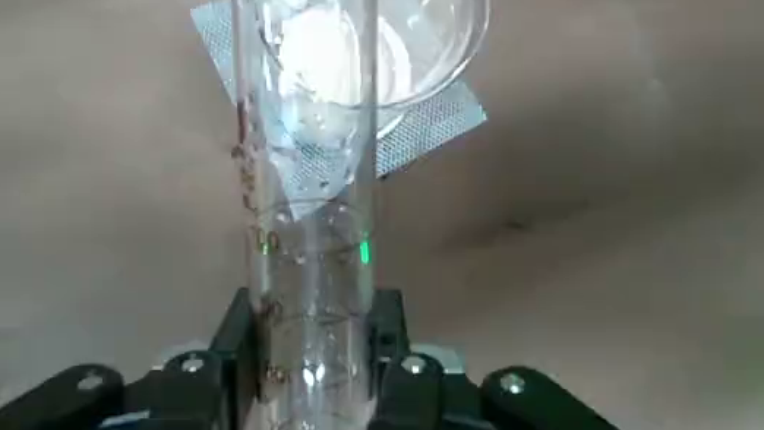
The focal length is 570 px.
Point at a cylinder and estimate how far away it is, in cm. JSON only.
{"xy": [305, 5], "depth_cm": 11.6}
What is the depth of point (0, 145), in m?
0.41
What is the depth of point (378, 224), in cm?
43.8
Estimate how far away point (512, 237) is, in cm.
45.2
